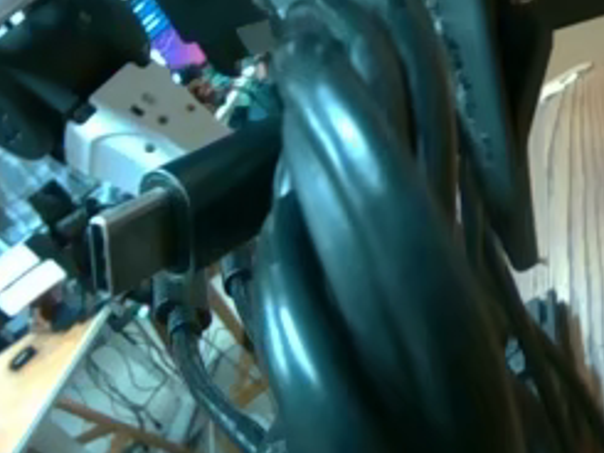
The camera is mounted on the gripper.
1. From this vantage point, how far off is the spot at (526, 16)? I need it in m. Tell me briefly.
The estimated depth of the spot at (526, 16) from the camera is 0.145 meters.
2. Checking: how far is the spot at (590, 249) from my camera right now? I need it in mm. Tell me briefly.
The spot at (590, 249) sits 634 millimeters from the camera.
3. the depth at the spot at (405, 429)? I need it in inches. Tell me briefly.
Looking through the camera, the spot at (405, 429) is about 2.7 inches away.
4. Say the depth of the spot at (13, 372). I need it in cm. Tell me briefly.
Looking through the camera, the spot at (13, 372) is about 263.2 centimeters away.
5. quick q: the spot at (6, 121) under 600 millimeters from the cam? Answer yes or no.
yes
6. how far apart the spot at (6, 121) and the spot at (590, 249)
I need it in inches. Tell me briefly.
The estimated distance from the spot at (590, 249) to the spot at (6, 121) is 17.4 inches.
